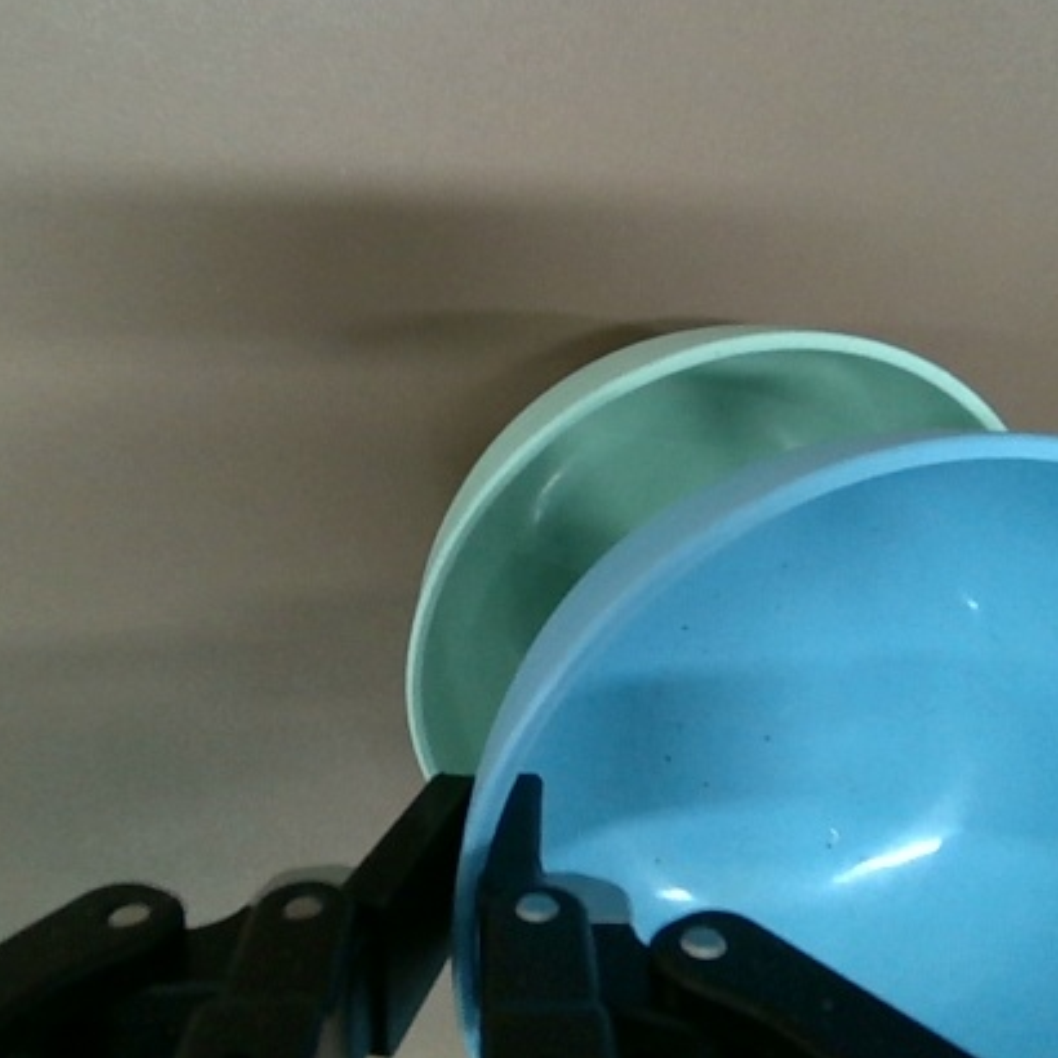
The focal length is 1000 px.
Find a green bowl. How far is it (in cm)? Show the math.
Pixel: (592, 496)
Edges: (407, 647), (878, 343)
Size in pixels = √((878 - 407)² + (647 - 343)²) = 561 px
True size ≈ 11.3 cm
Depth = focal length × true size / size in pixels = 1000 × 11.3 / 561 = 20.1 cm
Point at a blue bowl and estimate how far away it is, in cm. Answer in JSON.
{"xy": [940, 757], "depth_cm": 16.0}
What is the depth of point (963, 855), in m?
0.159
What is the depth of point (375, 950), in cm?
11.3
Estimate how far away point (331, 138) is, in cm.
19.9
